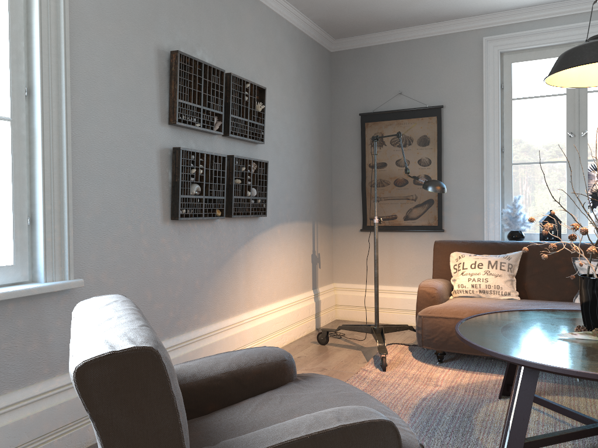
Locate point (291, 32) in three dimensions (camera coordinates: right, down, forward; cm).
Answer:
(-6, -159, 436)

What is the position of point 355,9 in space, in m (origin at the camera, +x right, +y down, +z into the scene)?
(0.47, -1.75, 4.27)

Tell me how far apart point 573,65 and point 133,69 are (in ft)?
6.86

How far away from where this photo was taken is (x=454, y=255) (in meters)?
3.98

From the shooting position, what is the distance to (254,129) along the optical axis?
12.1 ft

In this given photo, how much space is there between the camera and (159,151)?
2871 millimetres

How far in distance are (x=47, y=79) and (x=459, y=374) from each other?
9.39ft

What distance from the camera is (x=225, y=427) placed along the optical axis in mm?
1617

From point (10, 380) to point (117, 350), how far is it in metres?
1.35

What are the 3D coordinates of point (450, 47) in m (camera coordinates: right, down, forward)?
(1.36, -1.55, 4.64)

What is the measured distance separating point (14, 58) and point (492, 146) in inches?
145

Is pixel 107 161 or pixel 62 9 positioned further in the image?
pixel 107 161

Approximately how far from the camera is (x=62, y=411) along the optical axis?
225cm

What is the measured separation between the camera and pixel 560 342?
7.36 ft

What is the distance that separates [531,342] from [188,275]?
189 cm

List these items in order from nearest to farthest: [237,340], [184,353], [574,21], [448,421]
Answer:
1. [448,421]
2. [184,353]
3. [237,340]
4. [574,21]

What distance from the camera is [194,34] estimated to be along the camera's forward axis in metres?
3.16

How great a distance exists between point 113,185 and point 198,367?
46.1 inches

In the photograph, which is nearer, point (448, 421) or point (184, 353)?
point (448, 421)

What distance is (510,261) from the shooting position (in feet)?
12.3

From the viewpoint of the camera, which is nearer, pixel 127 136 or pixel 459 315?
pixel 127 136

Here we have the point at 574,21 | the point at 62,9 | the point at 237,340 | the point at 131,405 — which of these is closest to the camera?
the point at 131,405

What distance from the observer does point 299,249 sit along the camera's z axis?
14.7 feet
